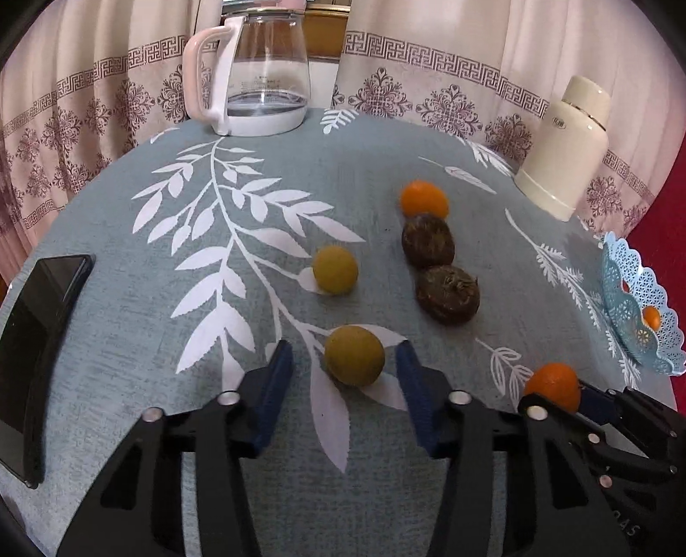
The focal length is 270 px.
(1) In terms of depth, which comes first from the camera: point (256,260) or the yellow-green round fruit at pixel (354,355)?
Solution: the yellow-green round fruit at pixel (354,355)
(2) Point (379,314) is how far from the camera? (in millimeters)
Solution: roughly 151mm
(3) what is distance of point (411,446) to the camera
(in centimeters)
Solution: roughly 10.2cm
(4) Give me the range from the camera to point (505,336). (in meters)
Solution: roughly 0.153m
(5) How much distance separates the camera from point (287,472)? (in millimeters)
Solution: roughly 87mm
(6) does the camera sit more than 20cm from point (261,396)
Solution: no
